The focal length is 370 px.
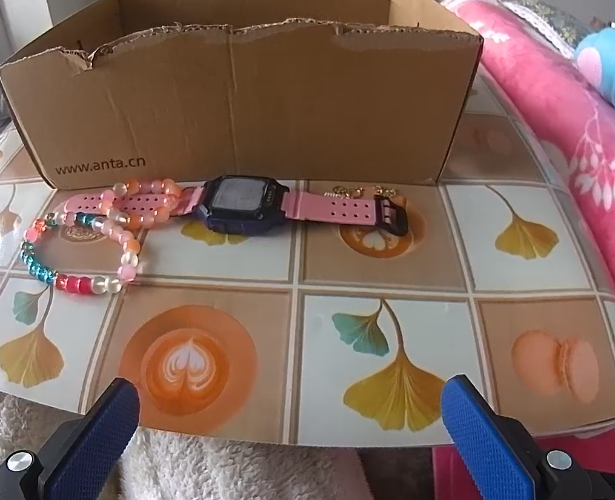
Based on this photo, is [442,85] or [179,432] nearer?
[179,432]

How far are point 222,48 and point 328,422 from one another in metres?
0.200

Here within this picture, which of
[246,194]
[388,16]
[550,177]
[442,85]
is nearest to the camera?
[442,85]

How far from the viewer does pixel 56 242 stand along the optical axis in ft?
0.707

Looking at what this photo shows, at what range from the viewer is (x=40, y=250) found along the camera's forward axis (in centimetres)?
21.0

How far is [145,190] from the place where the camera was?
245 mm

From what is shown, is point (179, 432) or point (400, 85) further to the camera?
point (400, 85)

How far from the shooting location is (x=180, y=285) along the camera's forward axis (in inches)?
7.74

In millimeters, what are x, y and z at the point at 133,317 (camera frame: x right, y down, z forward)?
(-94, 35, 183)

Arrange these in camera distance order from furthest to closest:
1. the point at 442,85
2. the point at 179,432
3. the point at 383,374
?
1. the point at 442,85
2. the point at 383,374
3. the point at 179,432

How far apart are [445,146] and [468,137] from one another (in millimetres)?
86

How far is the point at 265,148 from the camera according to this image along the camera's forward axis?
0.241 metres

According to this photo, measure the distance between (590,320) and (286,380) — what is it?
0.200 metres

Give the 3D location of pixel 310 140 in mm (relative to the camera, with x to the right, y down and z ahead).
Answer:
(2, -71, 236)

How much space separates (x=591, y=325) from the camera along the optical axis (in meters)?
0.188

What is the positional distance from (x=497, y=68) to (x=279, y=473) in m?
0.514

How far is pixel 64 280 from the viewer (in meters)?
0.192

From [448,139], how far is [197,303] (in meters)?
0.190

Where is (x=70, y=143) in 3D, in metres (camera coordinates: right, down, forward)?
(-0.172, -0.082, 0.226)

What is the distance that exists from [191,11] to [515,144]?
359 millimetres

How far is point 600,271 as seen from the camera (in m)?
0.220

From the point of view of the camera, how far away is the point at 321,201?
0.234m
